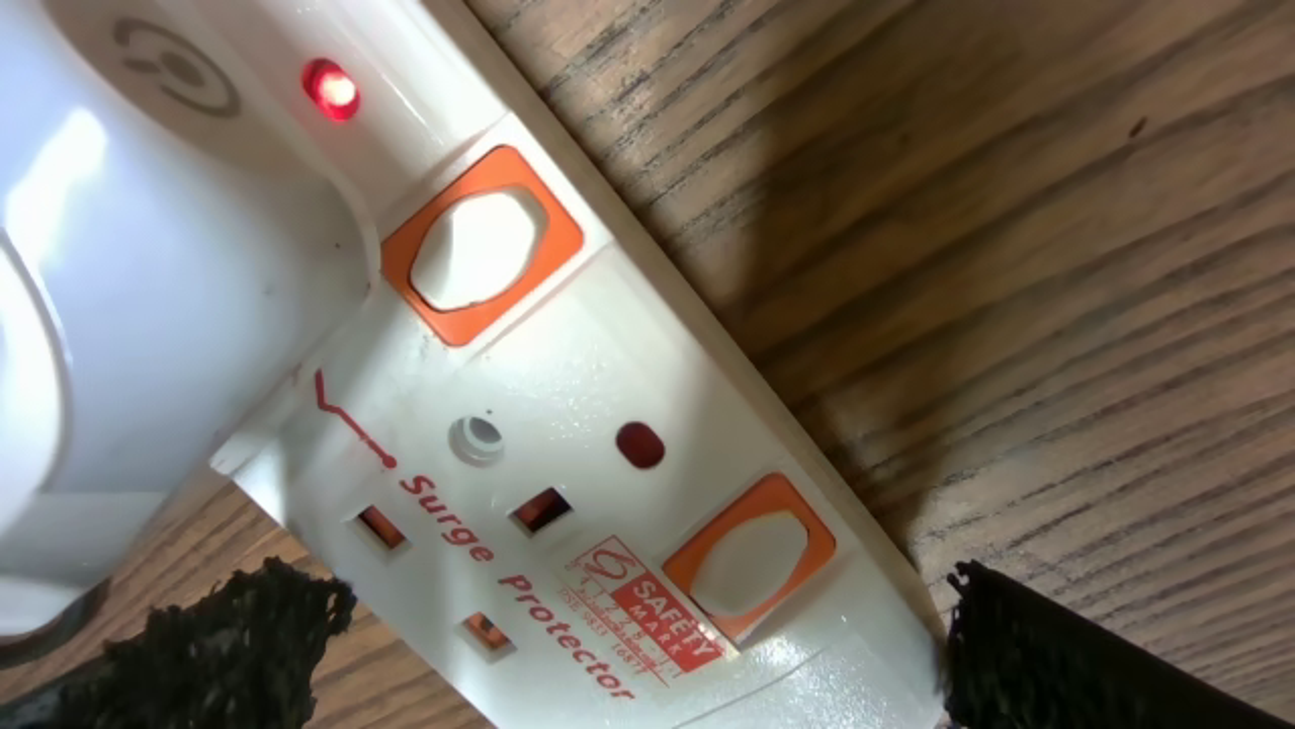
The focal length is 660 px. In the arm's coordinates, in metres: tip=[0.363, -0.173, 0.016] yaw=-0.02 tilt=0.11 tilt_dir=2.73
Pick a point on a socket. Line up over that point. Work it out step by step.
Socket: at (606, 466)
Where the gripper would land: (640, 602)
Gap right in the picture: about -0.004 m
Gap up in the picture: about 0.024 m
Picture right, in the arm's axes = (cos(yaw), sin(yaw)) = (cos(-0.02), sin(-0.02)) = (1.000, -0.020)
Picture up, in the arm's axes = (-sin(yaw), cos(yaw)) = (0.020, 1.000)
Move = gap right * picture right + gap up * picture up = -0.004 * (1.000, -0.020) + 0.024 * (0.020, 1.000) = (-0.004, 0.024) m
New position = tip + move = (0.363, -0.173) + (-0.004, 0.024) = (0.359, -0.149) m
Distance to move = sqrt((-0.004)^2 + 0.024^2) = 0.024 m
Lined up already (within 0.02 m)? 0.024 >= 0.02, so no
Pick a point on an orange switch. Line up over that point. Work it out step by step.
Orange switch: at (482, 241)
Where the gripper would land: (640, 602)
Gap right in the picture: about -0.019 m
Gap up in the picture: about 0.052 m
Picture right, in the arm's axes = (cos(yaw), sin(yaw)) = (cos(-0.02), sin(-0.02)) = (1.000, -0.020)
Picture up, in the arm's axes = (-sin(yaw), cos(yaw)) = (0.020, 1.000)
Move = gap right * picture right + gap up * picture up = -0.019 * (1.000, -0.020) + 0.052 * (0.020, 1.000) = (-0.018, 0.052) m
New position = tip + move = (0.363, -0.173) + (-0.018, 0.052) = (0.345, -0.121) m
Distance to move = sqrt((-0.018)^2 + 0.052^2) = 0.055 m
Lined up already (within 0.02 m)? 0.055 >= 0.02, so no
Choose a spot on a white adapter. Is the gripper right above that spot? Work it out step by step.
White adapter: at (122, 304)
Where the gripper would land: (640, 602)
Gap right in the picture: about -0.035 m
Gap up in the picture: about 0.053 m
Picture right, in the arm's axes = (cos(yaw), sin(yaw)) = (cos(-0.02), sin(-0.02)) = (1.000, -0.020)
Picture up, in the arm's axes = (-sin(yaw), cos(yaw)) = (0.020, 1.000)
Move = gap right * picture right + gap up * picture up = -0.035 * (1.000, -0.020) + 0.053 * (0.020, 1.000) = (-0.034, 0.054) m
New position = tip + move = (0.363, -0.173) + (-0.034, 0.054) = (0.329, -0.119) m
Distance to move = sqrt((-0.034)^2 + 0.054^2) = 0.064 m
Lined up (within 0.02 m)? 0.064 >= 0.02, so no
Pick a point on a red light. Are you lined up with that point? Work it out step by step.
Red light: at (330, 90)
Where the gripper would land: (640, 602)
Gap right in the picture: about -0.034 m
Gap up in the picture: about 0.068 m
Picture right, in the arm's axes = (cos(yaw), sin(yaw)) = (cos(-0.02), sin(-0.02)) = (1.000, -0.020)
Picture up, in the arm's axes = (-sin(yaw), cos(yaw)) = (0.020, 1.000)
Move = gap right * picture right + gap up * picture up = -0.034 * (1.000, -0.020) + 0.068 * (0.020, 1.000) = (-0.033, 0.069) m
New position = tip + move = (0.363, -0.173) + (-0.033, 0.069) = (0.330, -0.104) m
Distance to move = sqrt((-0.033)^2 + 0.069^2) = 0.076 m
Lined up (within 0.02 m)? 0.076 >= 0.02, so no
